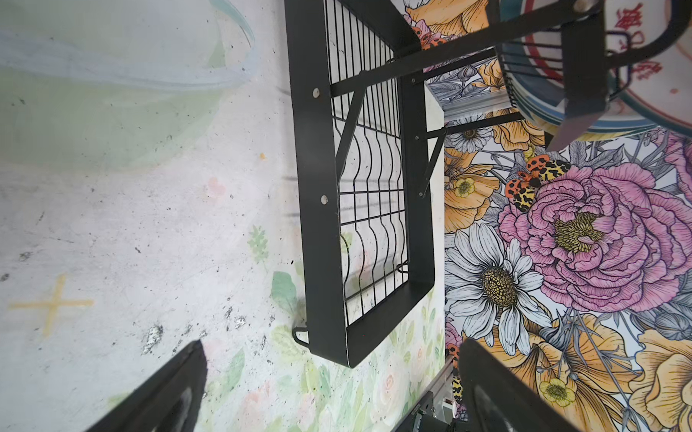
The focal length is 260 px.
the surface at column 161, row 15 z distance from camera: 19 cm.
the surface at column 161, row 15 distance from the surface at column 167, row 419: 24 cm.
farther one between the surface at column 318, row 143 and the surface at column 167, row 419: The surface at column 318, row 143.
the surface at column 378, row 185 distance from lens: 41 cm.
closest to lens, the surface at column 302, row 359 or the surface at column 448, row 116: The surface at column 302, row 359.
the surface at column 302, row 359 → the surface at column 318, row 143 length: 23 cm.
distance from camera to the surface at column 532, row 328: 72 cm.
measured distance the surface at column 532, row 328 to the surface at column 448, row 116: 63 cm.
